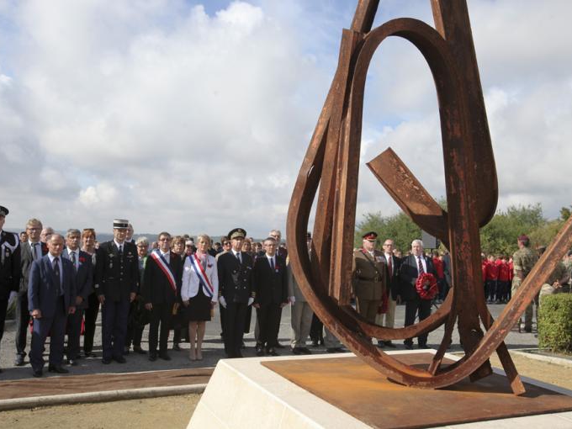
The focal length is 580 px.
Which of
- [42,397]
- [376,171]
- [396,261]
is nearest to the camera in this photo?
[376,171]

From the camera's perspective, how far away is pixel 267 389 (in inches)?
158

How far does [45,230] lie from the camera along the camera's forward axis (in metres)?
9.25

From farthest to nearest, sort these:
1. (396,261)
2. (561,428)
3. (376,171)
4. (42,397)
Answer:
(396,261), (42,397), (376,171), (561,428)

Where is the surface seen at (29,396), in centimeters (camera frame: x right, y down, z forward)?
(-258, 183, 583)

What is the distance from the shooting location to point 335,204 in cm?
417

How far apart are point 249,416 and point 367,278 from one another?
5202 millimetres

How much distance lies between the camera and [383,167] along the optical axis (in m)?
4.76

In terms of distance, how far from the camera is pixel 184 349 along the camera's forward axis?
9.52m

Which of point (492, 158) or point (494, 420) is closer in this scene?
point (494, 420)

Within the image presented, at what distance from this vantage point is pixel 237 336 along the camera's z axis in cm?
851

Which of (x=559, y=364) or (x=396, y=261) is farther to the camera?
(x=396, y=261)

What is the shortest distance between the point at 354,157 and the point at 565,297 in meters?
6.69

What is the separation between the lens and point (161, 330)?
28.0 feet

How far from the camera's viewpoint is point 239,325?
8530 mm

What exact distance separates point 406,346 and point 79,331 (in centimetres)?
537

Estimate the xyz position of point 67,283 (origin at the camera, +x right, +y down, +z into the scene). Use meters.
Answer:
(-2.78, 0.87, 7.38)

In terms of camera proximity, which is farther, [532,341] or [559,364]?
[532,341]

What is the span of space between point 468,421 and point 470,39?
9.48 ft

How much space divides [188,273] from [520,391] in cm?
534

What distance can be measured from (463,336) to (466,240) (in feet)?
2.35

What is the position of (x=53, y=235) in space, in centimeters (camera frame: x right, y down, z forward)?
(-299, 28, 746)

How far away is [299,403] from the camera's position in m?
3.71
